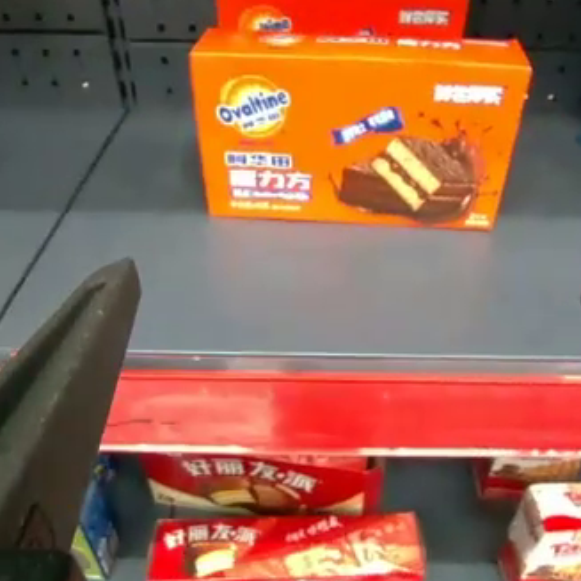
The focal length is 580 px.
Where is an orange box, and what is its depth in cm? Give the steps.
Location: (356, 127)
Endpoints: (197, 124), (515, 135)
Span in pixels = √((515 − 197)² + (135 − 124)²) = 318 px
Real span ≈ 17.5 cm
Distance = focal length × real span ÷ span in pixels = 580 × 17.5 ÷ 318 = 31.9 cm
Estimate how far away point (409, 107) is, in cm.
30.9
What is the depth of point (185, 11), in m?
0.45
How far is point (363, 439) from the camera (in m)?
0.28
